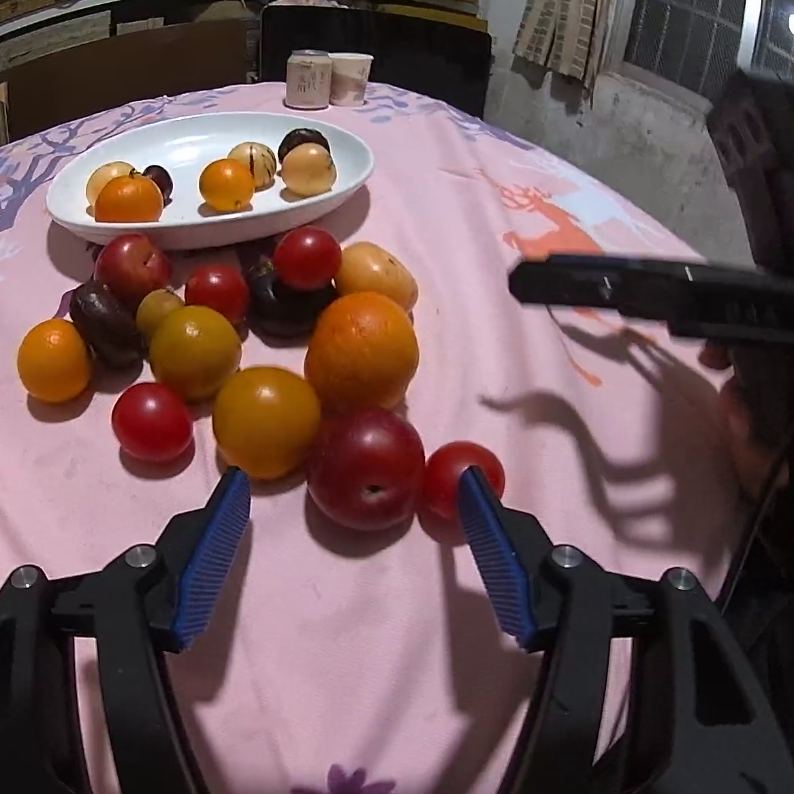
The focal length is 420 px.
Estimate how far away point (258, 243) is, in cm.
25.3
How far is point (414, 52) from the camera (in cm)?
126.0
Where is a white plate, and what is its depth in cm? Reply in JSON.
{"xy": [220, 237], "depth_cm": 21.7}
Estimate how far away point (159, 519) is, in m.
0.129
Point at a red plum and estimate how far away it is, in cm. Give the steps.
Position in the image: (363, 467)
Edge pixels: (350, 529), (384, 409)
Size in the image = sqrt((384 - 350)^2 + (529 - 409)^2) = 125 px
Physical size ≈ 3.8 cm
Depth = focal length * physical size / size in the image = 420 * 3.8 / 125 = 12.8 cm
